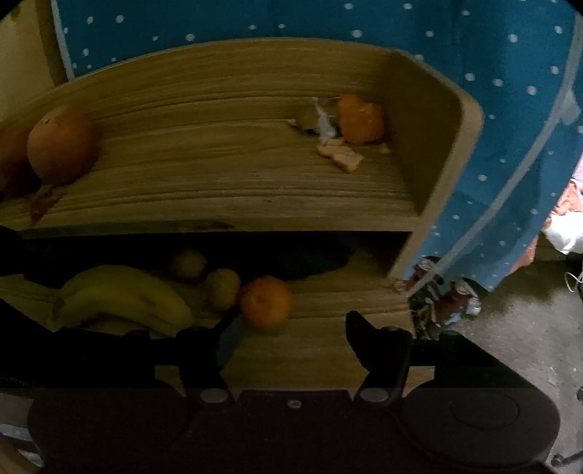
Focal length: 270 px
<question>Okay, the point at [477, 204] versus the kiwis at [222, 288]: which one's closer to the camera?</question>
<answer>the kiwis at [222, 288]</answer>
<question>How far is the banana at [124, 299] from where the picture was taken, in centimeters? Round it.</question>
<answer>15 cm</answer>
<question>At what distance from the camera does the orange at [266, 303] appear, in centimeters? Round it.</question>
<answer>16 cm</answer>
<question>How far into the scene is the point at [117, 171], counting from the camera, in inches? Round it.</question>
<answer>6 in</answer>
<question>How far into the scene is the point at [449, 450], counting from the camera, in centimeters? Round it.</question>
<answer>3 cm</answer>
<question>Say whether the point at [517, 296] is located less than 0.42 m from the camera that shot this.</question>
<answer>no</answer>
